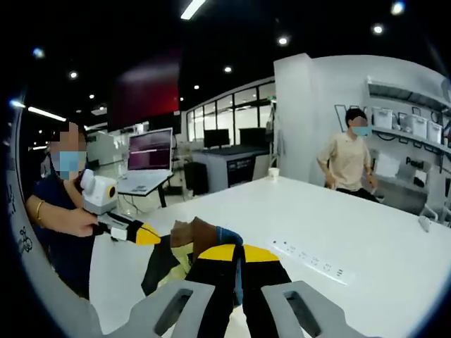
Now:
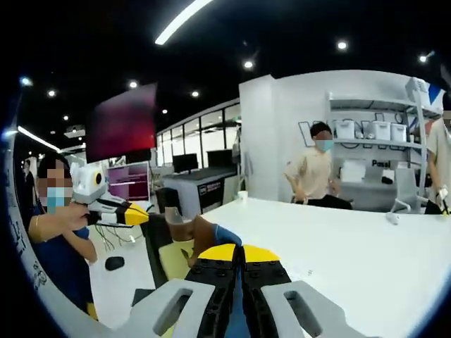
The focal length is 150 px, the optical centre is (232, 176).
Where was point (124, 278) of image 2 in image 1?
[127, 251]
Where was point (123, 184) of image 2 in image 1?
[144, 152]
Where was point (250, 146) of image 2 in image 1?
[284, 125]
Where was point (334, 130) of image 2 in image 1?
[371, 117]
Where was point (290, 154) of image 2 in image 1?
[324, 137]
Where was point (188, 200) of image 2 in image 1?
[216, 175]
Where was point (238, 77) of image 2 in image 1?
[273, 54]
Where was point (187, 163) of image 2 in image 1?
[218, 138]
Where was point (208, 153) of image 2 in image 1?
[241, 130]
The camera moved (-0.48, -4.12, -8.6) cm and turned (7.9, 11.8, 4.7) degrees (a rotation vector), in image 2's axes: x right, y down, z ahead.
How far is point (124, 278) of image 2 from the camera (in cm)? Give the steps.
In image 1: (127, 251)
Lens distortion: too large to triangulate
Depth by eye ≈ 33.0 cm
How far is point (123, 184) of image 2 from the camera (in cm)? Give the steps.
In image 1: (144, 152)
Lens distortion: too large to triangulate
Depth by eye ≈ 74.3 cm
